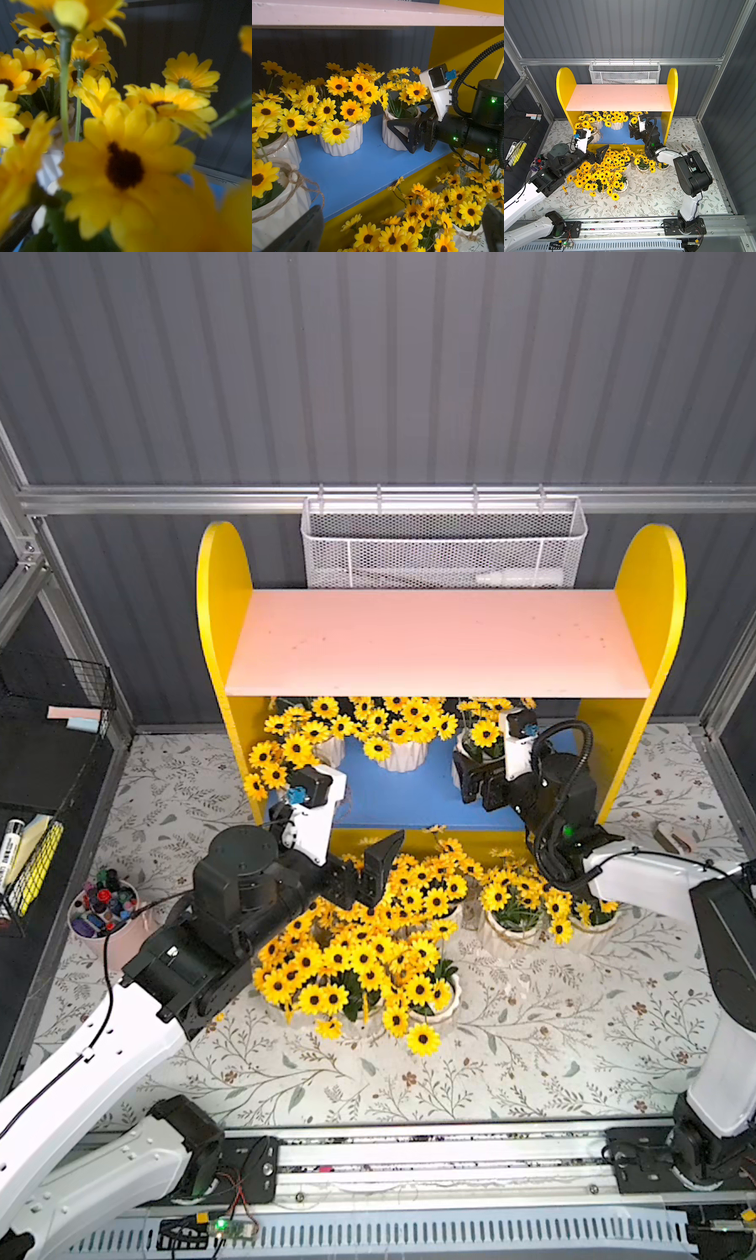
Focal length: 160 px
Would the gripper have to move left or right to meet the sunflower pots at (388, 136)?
Left
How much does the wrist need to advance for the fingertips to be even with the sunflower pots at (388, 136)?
9.9 inches
